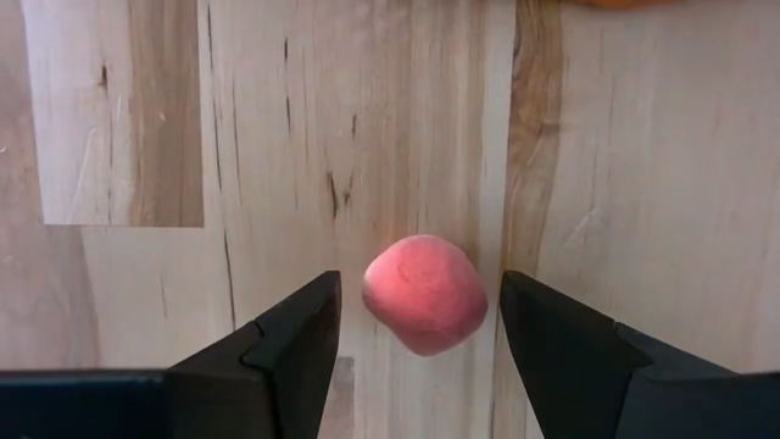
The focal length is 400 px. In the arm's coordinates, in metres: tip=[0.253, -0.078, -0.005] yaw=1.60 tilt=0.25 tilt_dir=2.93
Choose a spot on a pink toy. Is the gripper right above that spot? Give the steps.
Pink toy: pixel (424, 294)
Spot straight below the gripper: (428, 291)
Gap right in the image ~ -0.002 m
Gap up in the image ~ 0.001 m
Image right, in the arm's axes = (cos(yaw), sin(yaw)) = (cos(1.60), sin(1.60)) = (-0.029, 1.000)
Image up, in the arm's axes = (-sin(yaw), cos(yaw)) = (-1.000, -0.029)
Move = gap right * image right + gap up * image up = -0.002 * (-0.029, 1.000) + 0.001 * (-1.000, -0.029) = (-0.001, -0.002) m
New position = tip + move = (0.253, -0.078) + (-0.001, -0.002) = (0.252, -0.080) m
Length of the move = sqrt((-0.001)**2 + (-0.002)**2) = 0.002 m
Lined up (within 0.02 m)? 0.002 < 0.02, so yes
